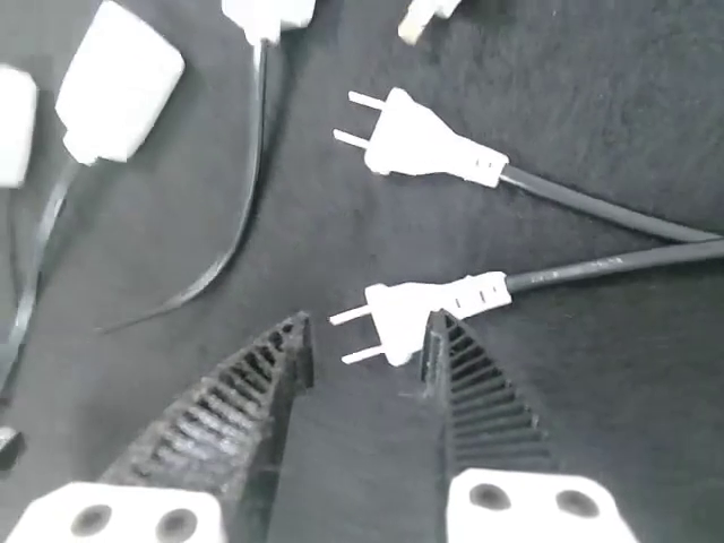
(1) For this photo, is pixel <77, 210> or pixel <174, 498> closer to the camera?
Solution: pixel <174, 498>
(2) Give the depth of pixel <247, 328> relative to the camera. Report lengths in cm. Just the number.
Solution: 19.9
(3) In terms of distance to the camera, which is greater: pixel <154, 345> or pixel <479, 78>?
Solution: pixel <154, 345>
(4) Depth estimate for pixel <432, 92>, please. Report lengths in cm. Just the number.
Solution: 17.0
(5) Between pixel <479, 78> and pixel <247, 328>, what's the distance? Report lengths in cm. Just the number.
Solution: 12.3
